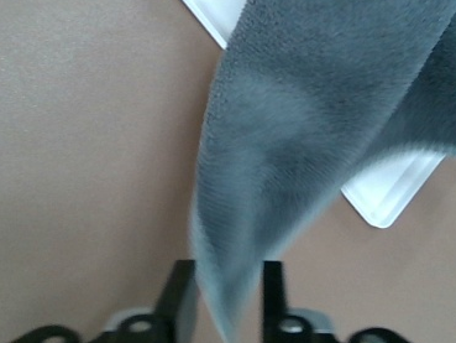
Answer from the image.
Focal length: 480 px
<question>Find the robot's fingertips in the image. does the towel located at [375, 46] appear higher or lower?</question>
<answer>higher</answer>
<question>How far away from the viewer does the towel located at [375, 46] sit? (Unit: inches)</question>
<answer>about 6.9 in</answer>
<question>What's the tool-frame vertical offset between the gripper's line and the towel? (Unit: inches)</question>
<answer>3.3 in up</answer>
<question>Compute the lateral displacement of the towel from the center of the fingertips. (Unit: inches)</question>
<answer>2.1 in to the right</answer>
